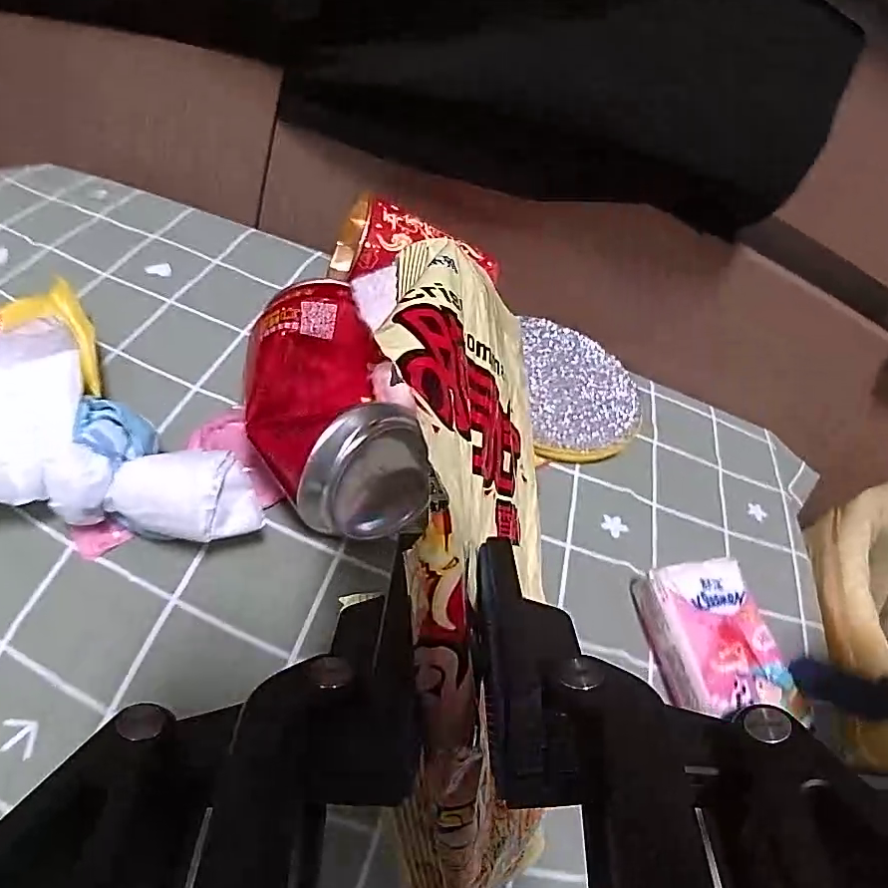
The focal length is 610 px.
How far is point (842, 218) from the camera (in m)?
0.30
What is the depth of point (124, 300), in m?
0.29
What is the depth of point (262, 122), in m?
0.36
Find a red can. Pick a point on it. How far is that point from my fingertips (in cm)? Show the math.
Where the fingertips would meet: at (448, 550), depth ≈ 13.1 cm
Red can: at (350, 462), depth ≈ 20.1 cm
Ahead = object depth - fingertip depth = 20.1 - 13.1 = 7.0 cm
Right of the fingertips ≈ -3.3 cm
Down from the fingertips ≈ -1.1 cm
Straight-line distance = √(ahead² + right² + down²) = √(7.0² + (-3.3)² + (-1.1)²) = 7.8 cm
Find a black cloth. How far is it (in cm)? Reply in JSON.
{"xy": [460, 12], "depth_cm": 28.1}
